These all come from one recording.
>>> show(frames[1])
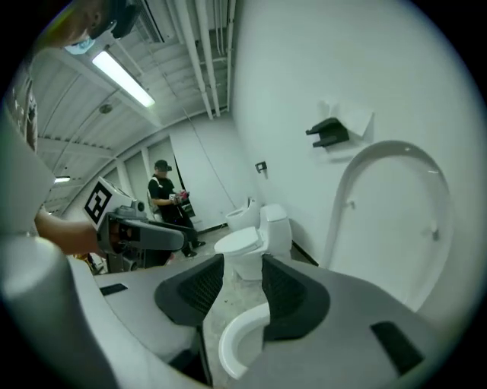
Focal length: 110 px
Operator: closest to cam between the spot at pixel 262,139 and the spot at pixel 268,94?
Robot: The spot at pixel 268,94
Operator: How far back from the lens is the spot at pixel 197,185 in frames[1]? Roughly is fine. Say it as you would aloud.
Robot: Two hundred fifty centimetres
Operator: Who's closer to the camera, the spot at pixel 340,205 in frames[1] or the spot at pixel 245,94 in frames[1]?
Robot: The spot at pixel 340,205 in frames[1]
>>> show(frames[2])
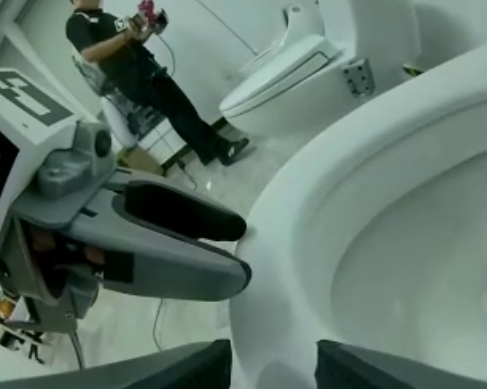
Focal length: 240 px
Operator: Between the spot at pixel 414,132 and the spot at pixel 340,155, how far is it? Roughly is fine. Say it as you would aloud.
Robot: Eight centimetres
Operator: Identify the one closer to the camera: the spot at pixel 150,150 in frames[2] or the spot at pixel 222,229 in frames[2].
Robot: The spot at pixel 222,229 in frames[2]
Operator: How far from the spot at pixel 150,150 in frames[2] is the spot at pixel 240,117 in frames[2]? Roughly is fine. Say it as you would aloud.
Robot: Two hundred twenty-one centimetres
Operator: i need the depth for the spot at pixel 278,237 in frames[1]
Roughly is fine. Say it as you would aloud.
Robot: Eighty-six centimetres
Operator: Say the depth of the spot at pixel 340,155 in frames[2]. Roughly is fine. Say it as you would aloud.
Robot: Nineteen centimetres
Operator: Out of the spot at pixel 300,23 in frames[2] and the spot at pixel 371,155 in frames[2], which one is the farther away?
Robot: The spot at pixel 300,23 in frames[2]
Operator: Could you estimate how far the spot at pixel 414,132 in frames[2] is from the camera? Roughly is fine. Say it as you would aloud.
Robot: Eighteen centimetres
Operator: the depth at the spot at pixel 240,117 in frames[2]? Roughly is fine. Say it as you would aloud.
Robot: Eighty-four centimetres
